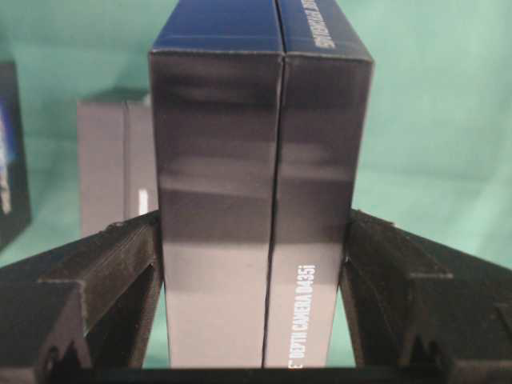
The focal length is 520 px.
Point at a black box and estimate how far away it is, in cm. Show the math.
Pixel: (261, 159)
Endpoints: (158, 184), (354, 184)
Size in the image = 354 - 158 = 196 px
True size ≈ 4.6 cm
Distance = focal length · true size / size in the image = 520 · 4.6 / 196 = 12.2 cm
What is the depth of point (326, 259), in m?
0.14
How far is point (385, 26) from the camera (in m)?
0.41
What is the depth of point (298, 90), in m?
0.11
